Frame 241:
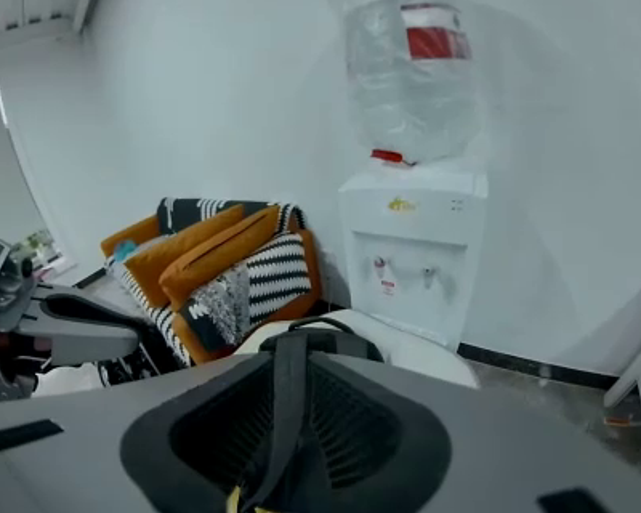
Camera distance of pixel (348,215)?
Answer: around 52.7 centimeters
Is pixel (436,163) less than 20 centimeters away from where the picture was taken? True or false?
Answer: false
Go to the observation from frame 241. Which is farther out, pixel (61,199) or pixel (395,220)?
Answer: pixel (61,199)
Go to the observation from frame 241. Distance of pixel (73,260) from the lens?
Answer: around 177.8 centimeters
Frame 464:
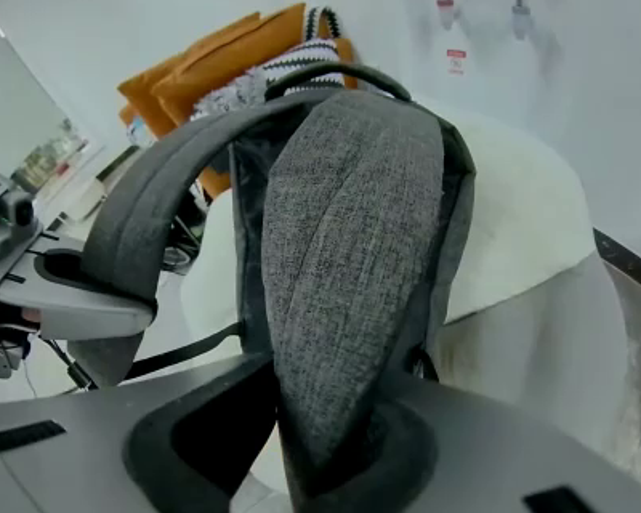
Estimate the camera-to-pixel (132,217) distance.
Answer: around 12.6 centimeters
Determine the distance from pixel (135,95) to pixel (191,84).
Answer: around 22.2 centimeters
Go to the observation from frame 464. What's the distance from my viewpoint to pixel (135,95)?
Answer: around 48.5 centimeters
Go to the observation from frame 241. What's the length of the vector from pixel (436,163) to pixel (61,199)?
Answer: around 300.3 centimeters
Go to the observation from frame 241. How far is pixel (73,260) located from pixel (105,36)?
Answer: around 226.9 centimeters
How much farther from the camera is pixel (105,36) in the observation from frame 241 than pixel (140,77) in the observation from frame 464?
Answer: 64.2 centimeters
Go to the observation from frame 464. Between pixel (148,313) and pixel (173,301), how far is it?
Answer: around 89.1 centimeters
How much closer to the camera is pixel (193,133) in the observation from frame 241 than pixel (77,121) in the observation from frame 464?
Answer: 31.1 centimeters
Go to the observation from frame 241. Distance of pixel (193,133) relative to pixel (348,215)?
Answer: around 115.0 centimeters
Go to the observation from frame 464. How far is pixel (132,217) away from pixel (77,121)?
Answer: around 289.5 centimeters
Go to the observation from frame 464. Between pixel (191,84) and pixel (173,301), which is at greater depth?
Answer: pixel (173,301)
